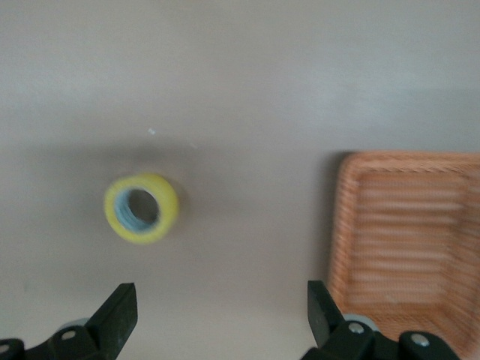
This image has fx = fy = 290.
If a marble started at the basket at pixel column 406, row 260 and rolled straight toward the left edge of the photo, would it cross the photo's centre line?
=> yes
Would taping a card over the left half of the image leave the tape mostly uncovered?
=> no
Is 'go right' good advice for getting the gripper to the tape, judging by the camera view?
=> no
